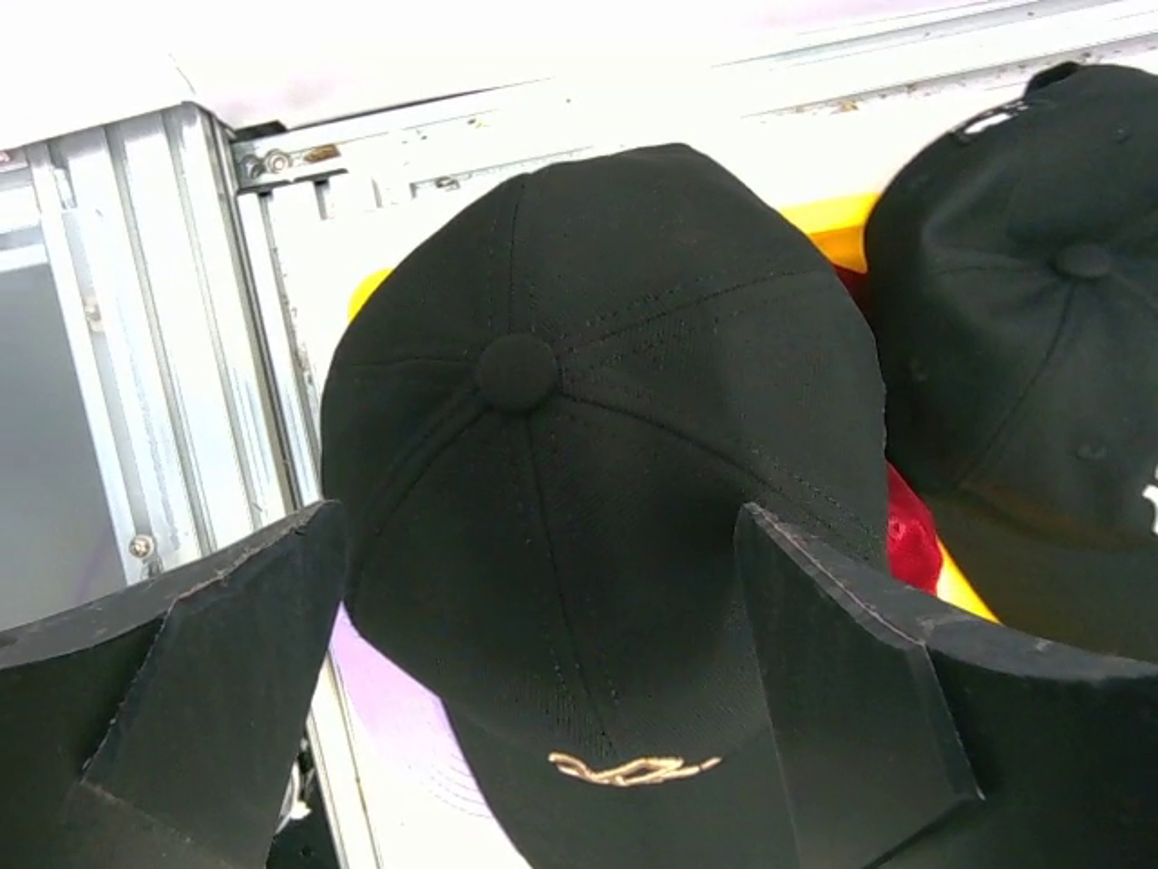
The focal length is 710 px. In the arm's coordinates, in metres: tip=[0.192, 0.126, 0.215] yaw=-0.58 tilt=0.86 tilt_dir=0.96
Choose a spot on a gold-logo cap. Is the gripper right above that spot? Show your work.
Gold-logo cap: at (579, 453)
Going straight down, the gripper lands at: (539, 521)
Offset right in the image ≈ 0.008 m
Offset up in the image ≈ 0.015 m
Image right, in the arm's axes = (cos(yaw), sin(yaw)) = (cos(-0.58), sin(-0.58)) = (0.836, -0.548)
Image up, in the arm's axes = (-sin(yaw), cos(yaw)) = (0.548, 0.836)
Move = offset right * image right + offset up * image up = 0.008 * (0.836, -0.548) + 0.015 * (0.548, 0.836) = (0.015, 0.008) m
New position = tip + move = (0.192, 0.126) + (0.015, 0.008) = (0.207, 0.134) m
Distance to move = sqrt(0.015^2 + 0.008^2) = 0.017 m
Lined up (within 0.02 m)? 0.017 < 0.02, so yes
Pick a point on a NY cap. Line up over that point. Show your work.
NY cap: at (1032, 362)
Going straight down, the gripper lands at: (539, 521)
Offset right in the image ≈ 0.170 m
Offset up in the image ≈ 0.042 m
Image right, in the arm's axes = (cos(yaw), sin(yaw)) = (cos(-0.58), sin(-0.58)) = (0.836, -0.548)
Image up, in the arm's axes = (-sin(yaw), cos(yaw)) = (0.548, 0.836)
Move = offset right * image right + offset up * image up = 0.170 * (0.836, -0.548) + 0.042 * (0.548, 0.836) = (0.165, -0.058) m
New position = tip + move = (0.192, 0.126) + (0.165, -0.058) = (0.357, 0.068) m
Distance to move = sqrt(0.165^2 + (-0.058)^2) = 0.175 m
Lined up to begin with (within 0.02 m)? 0.175 >= 0.02, so no
